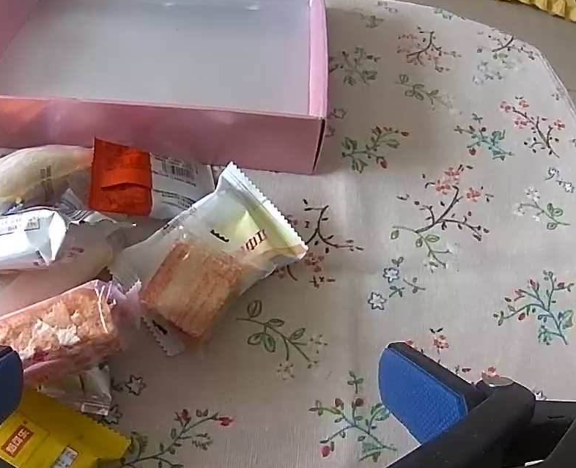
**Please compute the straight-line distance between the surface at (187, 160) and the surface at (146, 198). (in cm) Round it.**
5 cm

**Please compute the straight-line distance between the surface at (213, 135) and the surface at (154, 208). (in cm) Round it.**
5 cm

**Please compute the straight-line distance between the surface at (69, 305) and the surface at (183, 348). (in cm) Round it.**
7 cm

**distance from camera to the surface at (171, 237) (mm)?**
266 mm

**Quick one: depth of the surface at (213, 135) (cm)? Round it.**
30 cm

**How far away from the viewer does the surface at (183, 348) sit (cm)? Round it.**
25 cm

